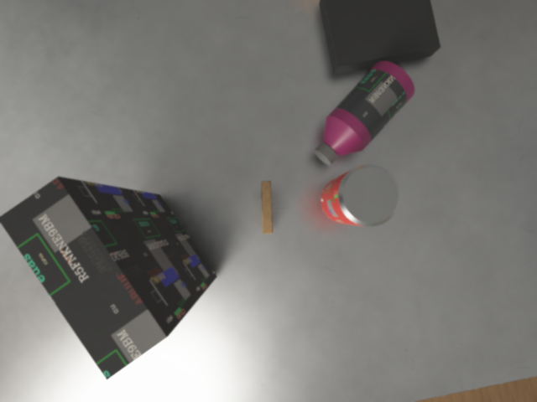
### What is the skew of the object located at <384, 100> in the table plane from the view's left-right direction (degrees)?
47

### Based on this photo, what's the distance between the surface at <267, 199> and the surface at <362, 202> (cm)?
10.8

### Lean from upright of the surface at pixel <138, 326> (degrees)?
90

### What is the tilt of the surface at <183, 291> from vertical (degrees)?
0

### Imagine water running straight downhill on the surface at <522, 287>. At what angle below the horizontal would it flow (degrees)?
0

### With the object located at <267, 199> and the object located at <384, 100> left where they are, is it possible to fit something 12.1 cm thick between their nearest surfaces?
No.

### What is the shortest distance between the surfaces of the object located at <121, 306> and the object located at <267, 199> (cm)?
9.1

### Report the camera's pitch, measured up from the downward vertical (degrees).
2

